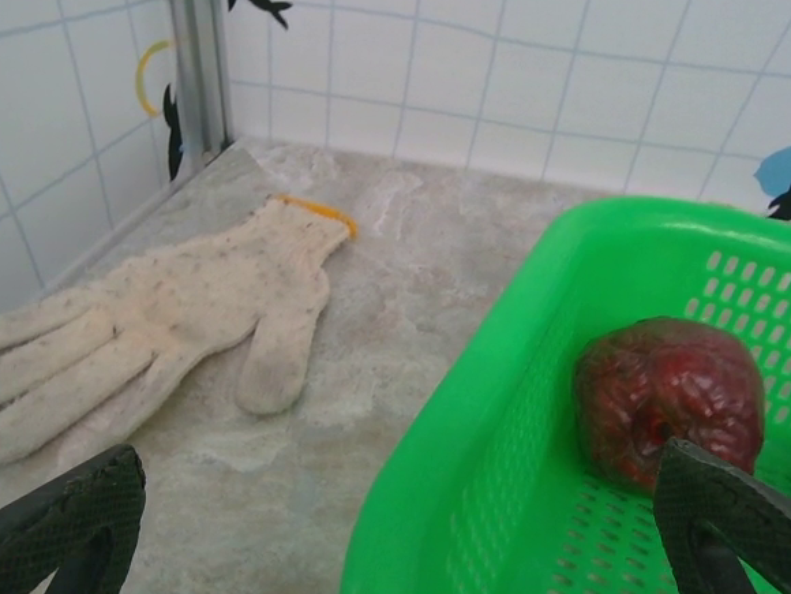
Q1. Align with the white glove seen at (162, 320): left or right?
A1. left

Q2. I need the approach-axis distance from the fingertips to the white glove seen at (162, 320). (Unit: centimetres) Digits only.
A2. 17.5

